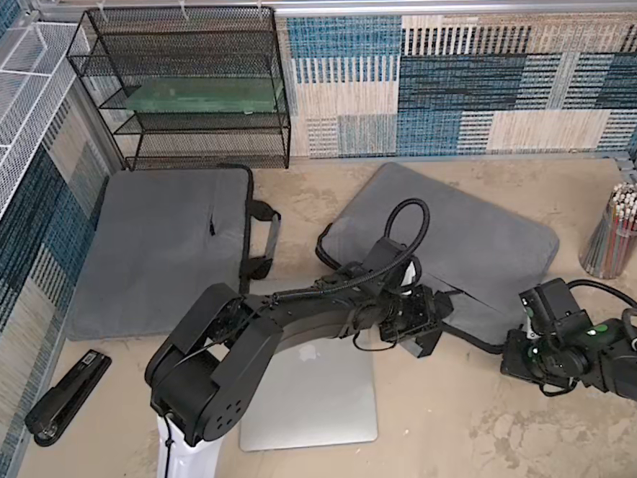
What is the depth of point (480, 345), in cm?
92.2
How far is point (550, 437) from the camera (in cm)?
85.4
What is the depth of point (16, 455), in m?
0.891
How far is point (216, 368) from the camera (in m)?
0.533
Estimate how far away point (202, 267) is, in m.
1.039
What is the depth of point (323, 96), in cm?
114.1
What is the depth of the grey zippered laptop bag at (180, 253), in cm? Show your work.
Endpoints: (83, 253), (276, 253)
True size ≈ 38.0 cm
Size in the image = 276 − 83 = 193 px
Focal length ≈ 550 px
Distance = focal length × true size ÷ size in the image = 550 × 38.0 ÷ 193 = 108.3 cm
